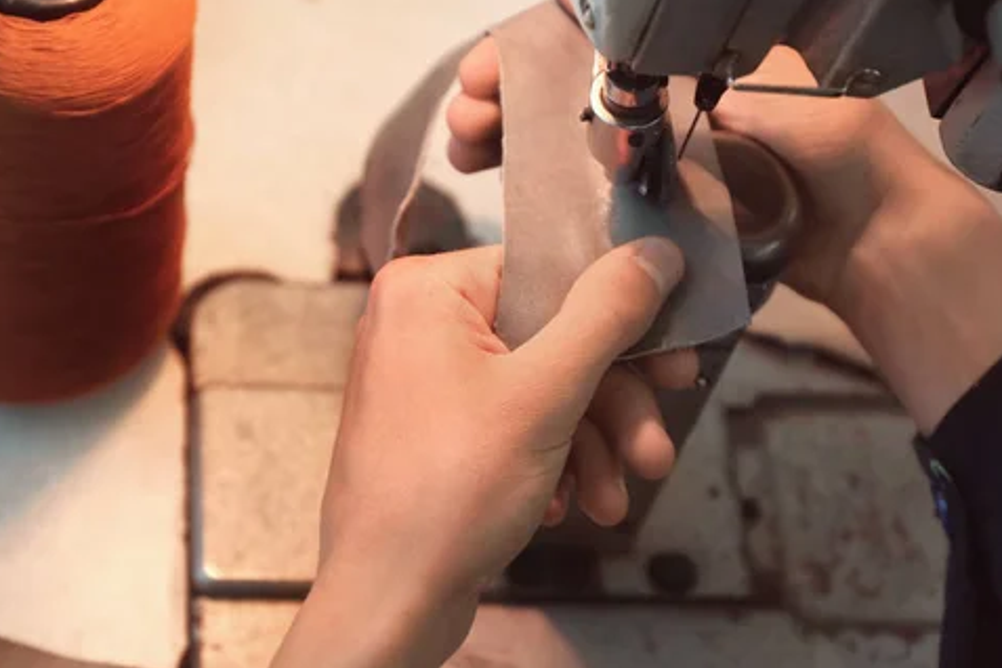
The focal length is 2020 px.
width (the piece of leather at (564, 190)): 0.091 metres
